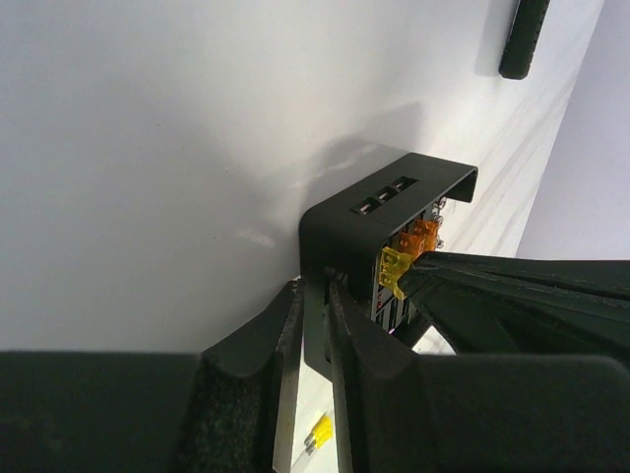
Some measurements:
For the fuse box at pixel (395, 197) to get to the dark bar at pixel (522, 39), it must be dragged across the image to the right.
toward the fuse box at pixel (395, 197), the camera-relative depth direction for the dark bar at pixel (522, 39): closer
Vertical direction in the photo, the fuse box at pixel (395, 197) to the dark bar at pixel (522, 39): up.
